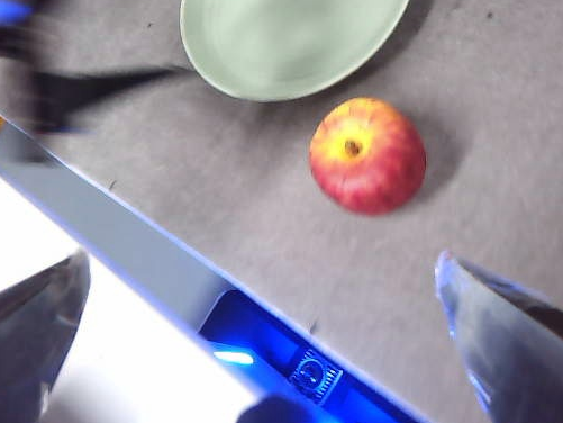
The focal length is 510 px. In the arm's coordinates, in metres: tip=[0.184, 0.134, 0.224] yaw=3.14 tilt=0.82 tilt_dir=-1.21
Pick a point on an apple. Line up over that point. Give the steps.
Apple: at (366, 153)
Going straight down, the gripper lands at: (386, 328)
Gap right in the picture ~ 0.006 m, after correcting for the viewing angle (in raw pixels, the point is left of the landing spot)
Gap up in the picture ~ 0.093 m
Picture right, in the arm's axes = (cos(yaw), sin(yaw)) = (cos(3.14), sin(3.14)) = (-1.000, 0.002)
Picture up, in the arm's axes = (-sin(yaw), cos(yaw)) = (-0.002, -1.000)
Move = gap right * picture right + gap up * picture up = 0.006 * (-1.000, 0.002) + 0.093 * (-0.002, -1.000) = (-0.006, -0.093) m
New position = tip + move = (0.184, 0.134) + (-0.006, -0.093) = (0.178, 0.041) m
Length of the move = sqrt((-0.006)**2 + (-0.093)**2) = 0.093 m
Lined up before moving (within 0.02 m)? 0.093 >= 0.02, so no
